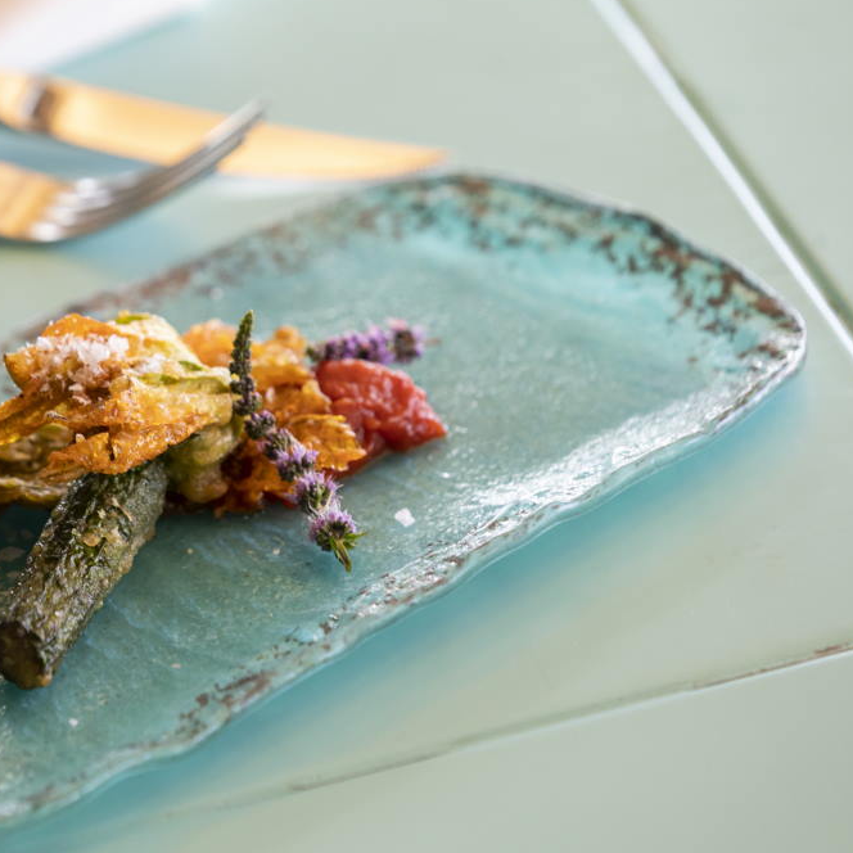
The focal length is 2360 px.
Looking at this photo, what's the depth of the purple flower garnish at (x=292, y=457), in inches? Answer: Approximately 17.3 in.
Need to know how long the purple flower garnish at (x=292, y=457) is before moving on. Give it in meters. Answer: Approximately 0.049 m.
